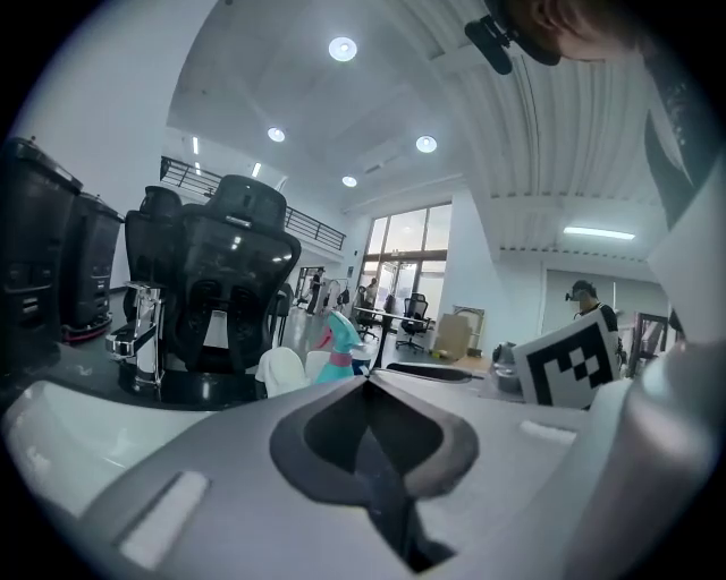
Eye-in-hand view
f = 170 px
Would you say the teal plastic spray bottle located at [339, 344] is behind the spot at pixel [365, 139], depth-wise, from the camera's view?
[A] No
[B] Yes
[A] No
